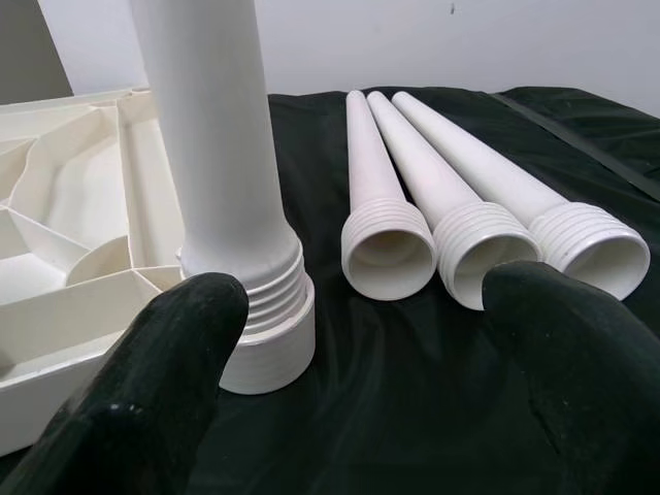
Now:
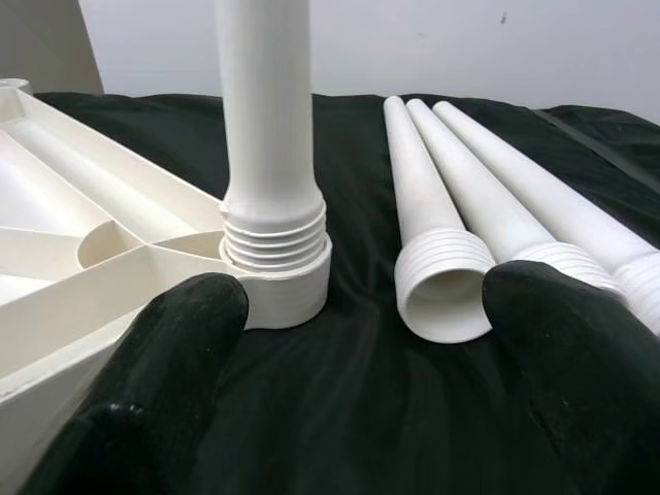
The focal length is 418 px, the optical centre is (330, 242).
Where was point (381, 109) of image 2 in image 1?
[343, 104]
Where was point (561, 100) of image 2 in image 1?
[516, 82]
